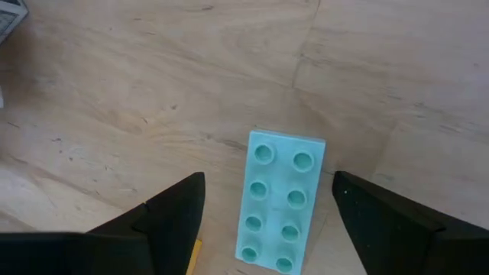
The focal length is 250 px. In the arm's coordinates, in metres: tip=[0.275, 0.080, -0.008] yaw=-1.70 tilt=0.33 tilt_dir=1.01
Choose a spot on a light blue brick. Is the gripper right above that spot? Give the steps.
Light blue brick: at (284, 159)
Going straight down, the gripper lands at: (269, 180)
Error right in the picture ≈ 0.007 m
Error up in the picture ≈ 0.013 m
Picture right, in the arm's axes = (cos(yaw), sin(yaw)) = (cos(-1.70), sin(-1.70)) = (-0.129, -0.992)
Picture up, in the arm's axes = (-sin(yaw), cos(yaw)) = (0.992, -0.129)
Move = error right · picture right + error up · picture up = 0.007 · (-0.129, -0.992) + 0.013 · (0.992, -0.129) = (0.012, -0.009) m
Goal = tip + move = (0.275, 0.080) + (0.012, -0.009) = (0.287, 0.071) m
Length of the move = √(0.012² + (-0.009)²) = 0.015 m
Lined up (within 0.02 m)? 0.015 < 0.02, so yes
